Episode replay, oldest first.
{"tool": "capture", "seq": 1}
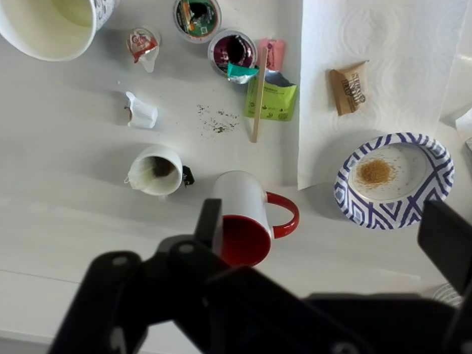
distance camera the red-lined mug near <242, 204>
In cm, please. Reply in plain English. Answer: The picture puts the red-lined mug near <242, 204> at a depth of 44.5 cm.
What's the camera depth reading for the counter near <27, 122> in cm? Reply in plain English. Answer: The distance from the camera to the counter near <27, 122> is 48.5 cm.
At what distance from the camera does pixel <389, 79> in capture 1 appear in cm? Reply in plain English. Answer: Pixel <389, 79> in capture 1 appears at a camera distance of 42.9 cm.
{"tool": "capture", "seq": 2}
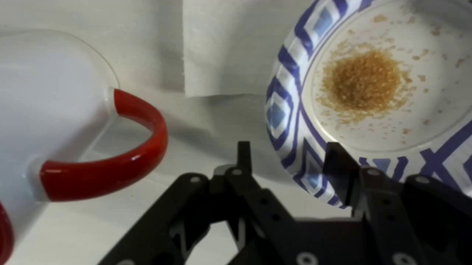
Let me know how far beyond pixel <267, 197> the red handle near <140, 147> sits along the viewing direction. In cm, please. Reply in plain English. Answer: Along the optical axis, the red handle near <140, 147> lies beyond pixel <267, 197> by 2.2 cm.
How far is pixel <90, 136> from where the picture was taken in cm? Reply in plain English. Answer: The distance between the lens and pixel <90, 136> is 14.6 cm.
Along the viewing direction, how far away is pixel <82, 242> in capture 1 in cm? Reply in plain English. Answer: The z-distance from the camera to pixel <82, 242> in capture 1 is 60.4 cm.
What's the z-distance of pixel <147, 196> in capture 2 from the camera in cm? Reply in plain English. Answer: Seen from the camera, pixel <147, 196> in capture 2 lies at a depth of 23.9 cm.
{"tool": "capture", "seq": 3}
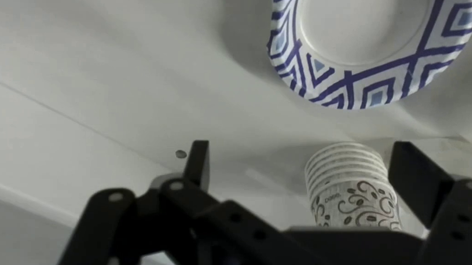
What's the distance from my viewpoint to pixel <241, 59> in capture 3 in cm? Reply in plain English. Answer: Pixel <241, 59> in capture 3 sits 31.6 cm from the camera.
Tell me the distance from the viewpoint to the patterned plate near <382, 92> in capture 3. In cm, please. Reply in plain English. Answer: The z-distance from the camera to the patterned plate near <382, 92> in capture 3 is 30.2 cm.
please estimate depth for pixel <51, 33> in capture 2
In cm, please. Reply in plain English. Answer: The camera sees pixel <51, 33> in capture 2 at a depth of 16.3 cm.
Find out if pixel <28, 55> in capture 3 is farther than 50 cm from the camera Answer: no
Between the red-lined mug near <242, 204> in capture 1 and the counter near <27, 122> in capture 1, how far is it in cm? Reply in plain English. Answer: The red-lined mug near <242, 204> in capture 1 lies at a distance from the counter near <27, 122> in capture 1 of about 29.7 cm.
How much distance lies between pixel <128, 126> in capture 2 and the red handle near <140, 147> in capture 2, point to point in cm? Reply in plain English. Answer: The real-world distance between pixel <128, 126> in capture 2 and the red handle near <140, 147> in capture 2 is approximately 8.5 cm.
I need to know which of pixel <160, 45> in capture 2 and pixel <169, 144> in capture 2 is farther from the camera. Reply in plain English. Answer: Of pixel <160, 45> in capture 2 and pixel <169, 144> in capture 2, the more distant from the viewpoint is pixel <169, 144> in capture 2.
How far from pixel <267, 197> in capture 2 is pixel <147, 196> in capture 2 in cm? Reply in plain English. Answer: The vector from pixel <147, 196> in capture 2 to pixel <267, 197> in capture 2 has a length of 17.0 cm.
